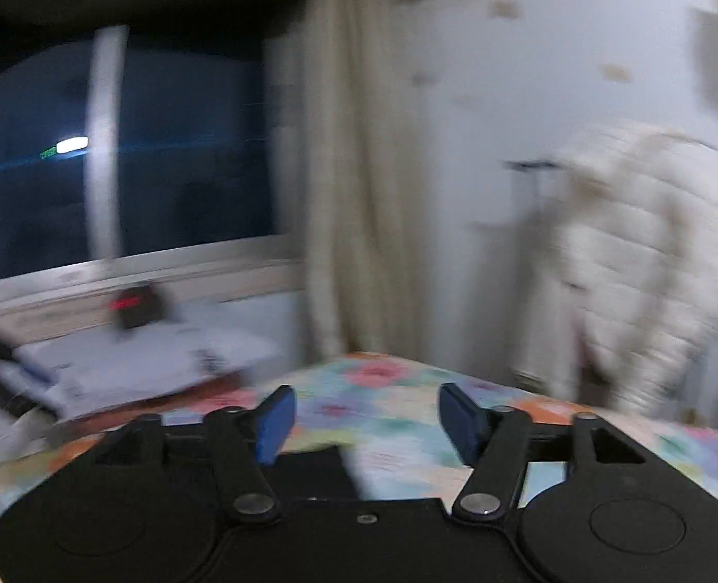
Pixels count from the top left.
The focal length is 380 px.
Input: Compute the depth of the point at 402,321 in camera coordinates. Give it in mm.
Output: approx. 1286 mm
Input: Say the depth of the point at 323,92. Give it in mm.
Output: approx. 1065 mm
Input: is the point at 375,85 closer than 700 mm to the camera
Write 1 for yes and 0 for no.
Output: 0
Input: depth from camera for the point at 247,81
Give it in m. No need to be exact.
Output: approx. 1.20 m
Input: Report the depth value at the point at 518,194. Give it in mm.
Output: approx. 1279 mm
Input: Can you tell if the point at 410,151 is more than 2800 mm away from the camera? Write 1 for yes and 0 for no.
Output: 0
